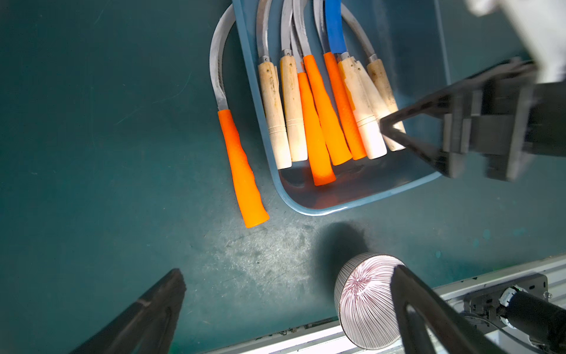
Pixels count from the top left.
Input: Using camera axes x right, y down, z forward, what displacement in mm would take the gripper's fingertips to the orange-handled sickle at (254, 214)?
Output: -34, -1, 157
